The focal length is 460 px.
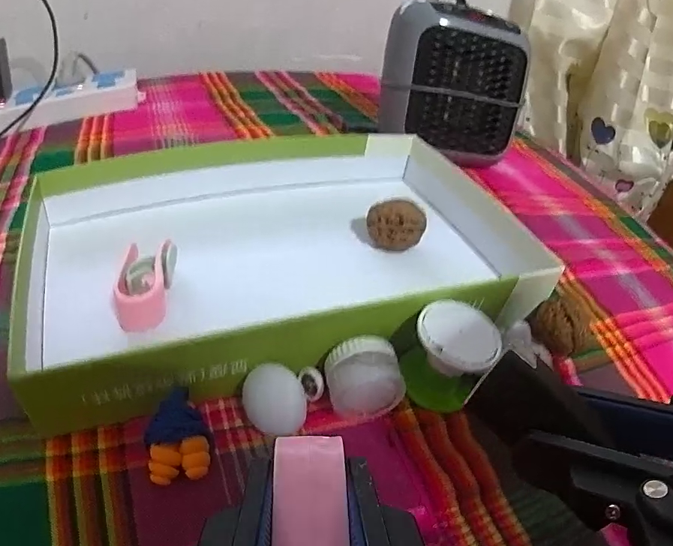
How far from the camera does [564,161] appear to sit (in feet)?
1.546

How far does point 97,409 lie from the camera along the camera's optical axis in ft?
0.447

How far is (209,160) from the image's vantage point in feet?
0.837

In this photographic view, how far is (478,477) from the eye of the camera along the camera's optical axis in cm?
15.4

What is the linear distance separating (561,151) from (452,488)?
77.4 cm

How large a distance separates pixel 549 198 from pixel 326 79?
1.011 feet

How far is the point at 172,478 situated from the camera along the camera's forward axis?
0.129m

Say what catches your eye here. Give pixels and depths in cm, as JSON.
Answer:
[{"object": "pink clip", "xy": [143, 287], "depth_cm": 18.1}, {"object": "green cup", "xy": [432, 381], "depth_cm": 17.8}, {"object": "white lid", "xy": [460, 336], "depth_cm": 16.5}, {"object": "walnut", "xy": [396, 225], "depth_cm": 24.0}, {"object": "green box", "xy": [188, 370], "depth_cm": 14.3}, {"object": "grey heater", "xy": [455, 77], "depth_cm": 31.6}]

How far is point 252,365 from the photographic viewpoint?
0.155 m

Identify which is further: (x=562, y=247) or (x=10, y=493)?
(x=562, y=247)

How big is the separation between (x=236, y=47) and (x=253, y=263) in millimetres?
453

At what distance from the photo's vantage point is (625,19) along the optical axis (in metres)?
0.565

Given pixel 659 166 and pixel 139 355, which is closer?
pixel 139 355

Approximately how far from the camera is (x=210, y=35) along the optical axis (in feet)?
1.742

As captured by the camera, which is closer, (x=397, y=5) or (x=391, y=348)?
(x=391, y=348)

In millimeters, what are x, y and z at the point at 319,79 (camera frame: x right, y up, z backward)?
(-18, 238, -532)

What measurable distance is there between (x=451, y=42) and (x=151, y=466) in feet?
1.051

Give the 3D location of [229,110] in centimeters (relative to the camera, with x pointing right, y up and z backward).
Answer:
(-9.5, 15.4, -40.5)
